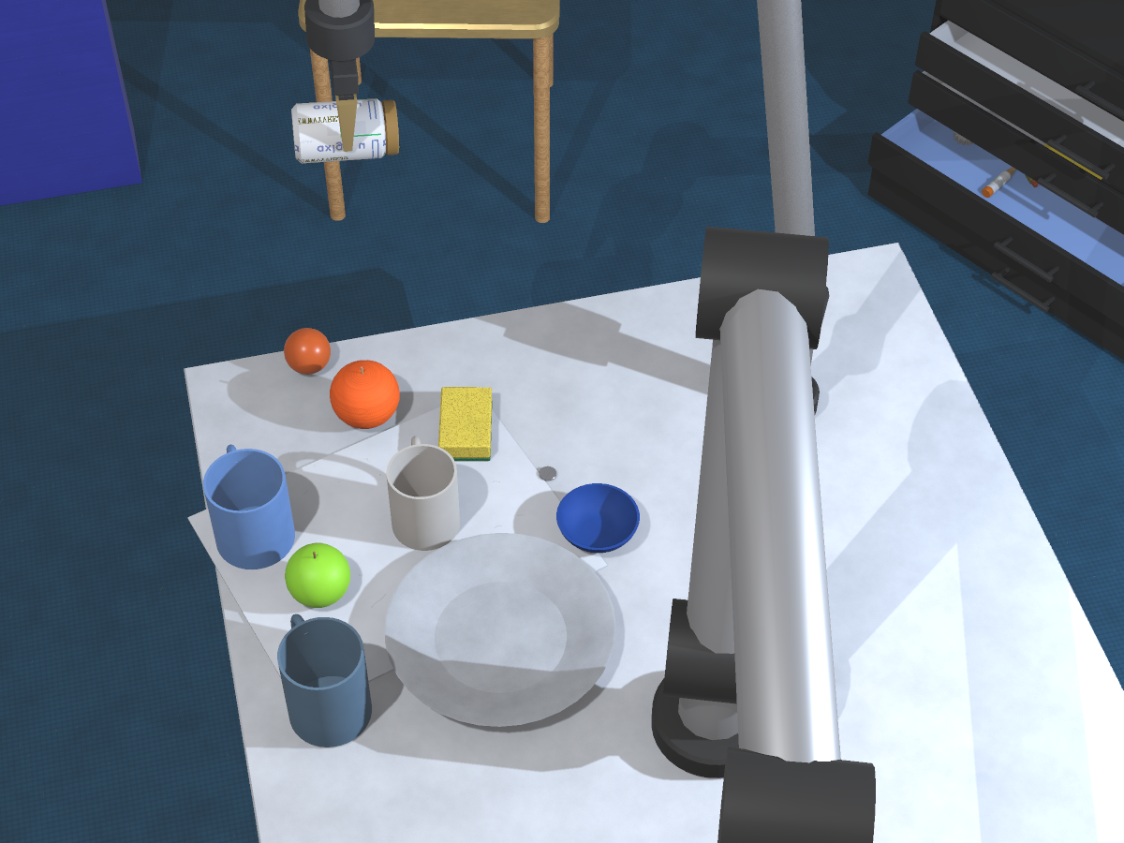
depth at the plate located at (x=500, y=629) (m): 2.12
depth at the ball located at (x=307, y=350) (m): 2.32
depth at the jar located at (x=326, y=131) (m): 2.15
